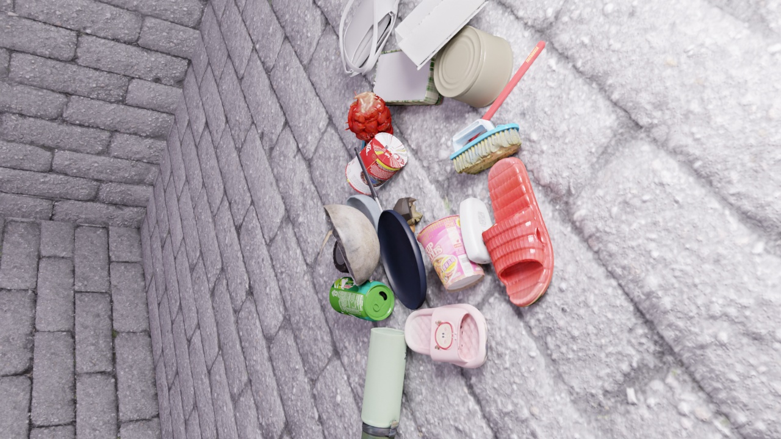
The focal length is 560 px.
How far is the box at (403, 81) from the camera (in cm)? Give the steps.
Opposite edges: (373, 91), (437, 91)
Real span ≈ 13.5 cm
Apparent span = 437 - 373 = 64 px
Depth = focal length × real span / apparent span = 560 × 13.5 / 64 = 118.1 cm
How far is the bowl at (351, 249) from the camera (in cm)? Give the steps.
Opposite edges: (343, 204), (359, 285)
Real span ≈ 16.8 cm
Apparent span = √((359 - 343)² + (285 - 204)²) = 83 px
Depth = focal length × real span / apparent span = 560 × 16.8 / 83 = 113.3 cm
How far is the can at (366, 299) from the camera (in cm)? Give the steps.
Opposite edges: (329, 294), (394, 304)
Real span ≈ 14.1 cm
Apparent span = √((394 - 329)² + (304 - 294)²) = 66 px
Depth = focal length × real span / apparent span = 560 × 14.1 / 66 = 119.6 cm
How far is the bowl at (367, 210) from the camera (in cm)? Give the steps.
Opposite edges: (347, 199), (377, 228)
Real span ≈ 9.1 cm
Apparent span = √((377 - 347)² + (228 - 199)²) = 42 px
Depth = focal length × real span / apparent span = 560 × 9.1 / 42 = 121.3 cm
